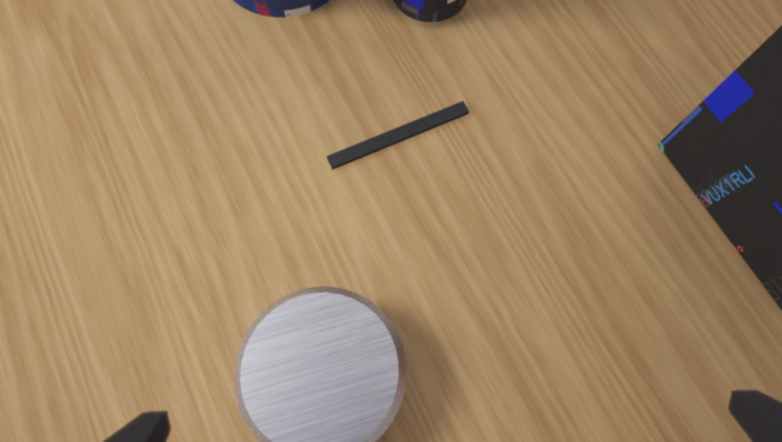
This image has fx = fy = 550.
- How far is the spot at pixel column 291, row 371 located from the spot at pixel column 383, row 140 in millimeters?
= 152
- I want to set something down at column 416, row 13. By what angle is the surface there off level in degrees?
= 90
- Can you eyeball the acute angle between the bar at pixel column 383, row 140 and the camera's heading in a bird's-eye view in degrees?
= 63
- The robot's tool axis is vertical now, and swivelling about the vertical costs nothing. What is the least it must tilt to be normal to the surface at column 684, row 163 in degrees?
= 90
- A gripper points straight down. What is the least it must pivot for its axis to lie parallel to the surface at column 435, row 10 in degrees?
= 0
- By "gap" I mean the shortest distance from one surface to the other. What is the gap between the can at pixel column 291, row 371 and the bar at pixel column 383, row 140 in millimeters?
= 80
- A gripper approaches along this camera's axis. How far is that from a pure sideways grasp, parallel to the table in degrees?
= 71
